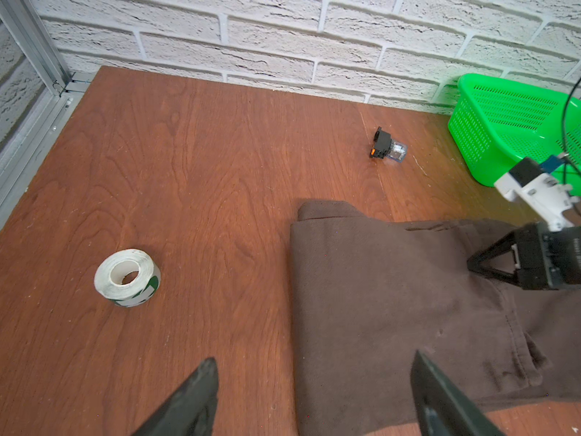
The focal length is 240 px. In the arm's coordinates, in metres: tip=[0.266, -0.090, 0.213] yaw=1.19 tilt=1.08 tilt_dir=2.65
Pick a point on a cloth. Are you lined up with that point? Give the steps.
Cloth: at (388, 297)
Going straight down, the gripper lands at: (277, 392)
Offset right in the image ≈ 0.133 m
Offset up in the image ≈ 0.094 m
Image right, in the arm's axes = (cos(yaw), sin(yaw)) = (cos(1.19), sin(1.19)) = (0.372, 0.928)
Image up, in the arm's axes = (-sin(yaw), cos(yaw)) = (-0.928, 0.372)
Move = offset right * image right + offset up * image up = 0.133 * (0.372, 0.928) + 0.094 * (-0.928, 0.372) = (-0.038, 0.158) m
Goal = tip + move = (0.266, -0.090) + (-0.038, 0.158) = (0.228, 0.068) m
Distance to move = sqrt((-0.038)^2 + 0.158^2) = 0.163 m
Lined up (within 0.02 m)? 0.163 >= 0.02, so no
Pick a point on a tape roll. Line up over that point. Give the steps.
Tape roll: at (129, 261)
Going straight down, the gripper lands at: (277, 392)
Offset right in the image ≈ -0.173 m
Offset up in the image ≈ 0.116 m
Image right, in the arm's axes = (cos(yaw), sin(yaw)) = (cos(1.19), sin(1.19)) = (0.372, 0.928)
Image up, in the arm's axes = (-sin(yaw), cos(yaw)) = (-0.928, 0.372)
Move = offset right * image right + offset up * image up = -0.173 * (0.372, 0.928) + 0.116 * (-0.928, 0.372) = (-0.172, -0.117) m
Goal = tip + move = (0.266, -0.090) + (-0.172, -0.117) = (0.094, -0.207) m
Distance to move = sqrt((-0.172)^2 + (-0.117)^2) = 0.208 m
Lined up already (within 0.02 m)? 0.208 >= 0.02, so no
